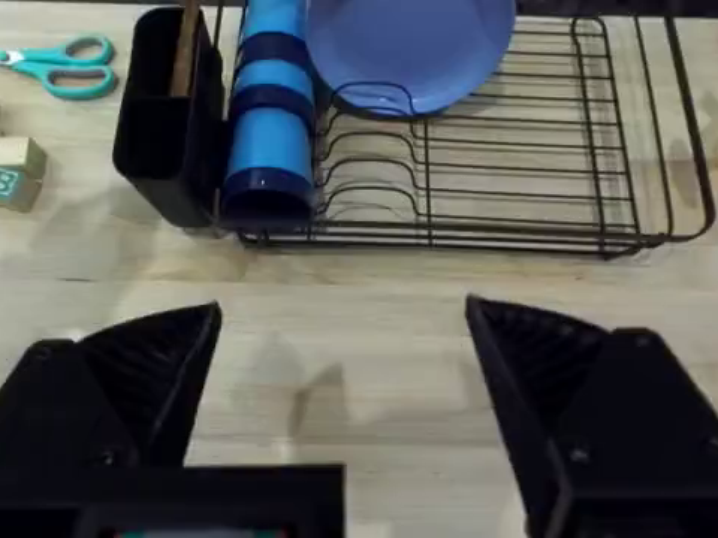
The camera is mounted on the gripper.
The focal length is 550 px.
How far away does the rack at [479, 165] sit from the point where this was shot?
(1) 350 millimetres (2) 546 millimetres (3) 853 millimetres
(2)
Need depth of the black caddy at [157, 121] from the camera.
(1) 842 millimetres (2) 429 millimetres (3) 111 millimetres (4) 218 millimetres
(2)
If you stretched a string from the black caddy at [157, 121] straight to the rack at [479, 165], how long would it be?
(1) 540 millimetres (2) 303 millimetres
(2)
Not the pixel distance, the real one: how far is the surface at [470, 150] from the surface at [240, 304]?
(1) 273 millimetres (2) 143 millimetres
(1)
Let me know the depth of the surface at [240, 304].
(1) 256 millimetres (2) 486 millimetres (3) 922 millimetres (4) 135 millimetres
(2)
